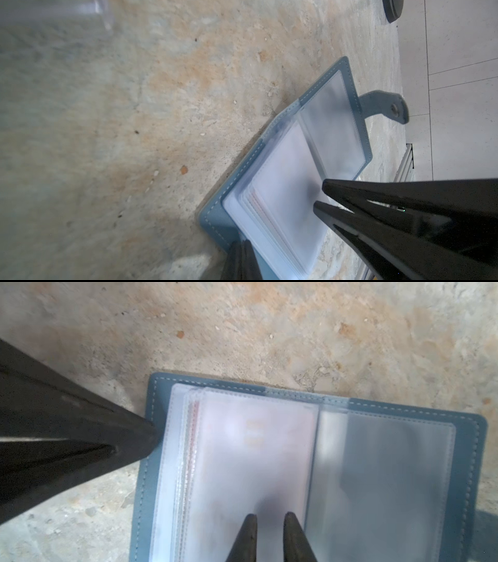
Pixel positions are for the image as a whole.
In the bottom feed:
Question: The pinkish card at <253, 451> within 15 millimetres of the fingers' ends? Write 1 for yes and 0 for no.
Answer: 0

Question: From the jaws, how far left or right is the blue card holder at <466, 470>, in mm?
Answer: right by 111

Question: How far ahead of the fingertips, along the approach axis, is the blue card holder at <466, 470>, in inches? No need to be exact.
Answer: 1

